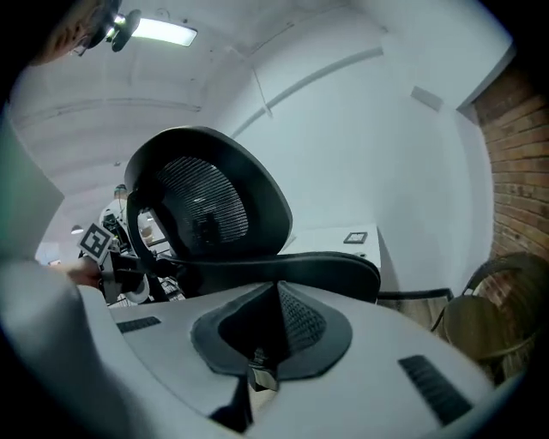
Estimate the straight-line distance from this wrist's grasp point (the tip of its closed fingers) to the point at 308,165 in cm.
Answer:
116.7

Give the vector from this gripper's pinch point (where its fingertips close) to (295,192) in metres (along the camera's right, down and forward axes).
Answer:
(0.196, -0.306, 1.147)

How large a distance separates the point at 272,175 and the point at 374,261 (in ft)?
3.96

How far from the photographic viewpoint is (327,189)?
106.1cm

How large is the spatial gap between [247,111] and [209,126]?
3.293ft

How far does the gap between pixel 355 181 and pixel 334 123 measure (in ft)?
1.65

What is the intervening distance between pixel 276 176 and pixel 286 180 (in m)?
0.13

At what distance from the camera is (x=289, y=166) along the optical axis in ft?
4.00

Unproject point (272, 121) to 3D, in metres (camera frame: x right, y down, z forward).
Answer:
(-0.042, -1.024, 1.183)

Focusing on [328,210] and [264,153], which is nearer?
[328,210]

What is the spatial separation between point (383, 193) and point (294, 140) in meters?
0.90

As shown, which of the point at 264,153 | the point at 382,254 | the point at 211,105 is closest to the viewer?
the point at 382,254

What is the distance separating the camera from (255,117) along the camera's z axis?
4.188 feet

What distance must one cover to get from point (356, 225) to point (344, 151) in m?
0.60

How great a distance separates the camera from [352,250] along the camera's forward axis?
595 millimetres

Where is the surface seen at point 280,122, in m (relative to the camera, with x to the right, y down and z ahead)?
(0.046, -0.968, 1.132)

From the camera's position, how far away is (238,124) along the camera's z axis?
57.06 inches

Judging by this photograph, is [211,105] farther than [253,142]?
Yes

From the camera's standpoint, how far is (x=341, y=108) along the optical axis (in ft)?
2.59

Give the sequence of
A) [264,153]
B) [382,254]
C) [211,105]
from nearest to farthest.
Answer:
1. [382,254]
2. [264,153]
3. [211,105]

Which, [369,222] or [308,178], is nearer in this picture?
[369,222]

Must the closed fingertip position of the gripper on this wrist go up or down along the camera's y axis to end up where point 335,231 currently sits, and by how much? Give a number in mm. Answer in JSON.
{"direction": "down", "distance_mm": 54}

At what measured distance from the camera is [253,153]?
1447 mm

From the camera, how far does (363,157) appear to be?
822 mm

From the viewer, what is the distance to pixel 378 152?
0.74m

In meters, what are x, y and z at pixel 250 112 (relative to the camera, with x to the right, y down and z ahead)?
(-0.316, -1.268, 1.289)

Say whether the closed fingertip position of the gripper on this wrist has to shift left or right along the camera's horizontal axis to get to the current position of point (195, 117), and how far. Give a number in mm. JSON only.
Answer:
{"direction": "left", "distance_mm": 1731}
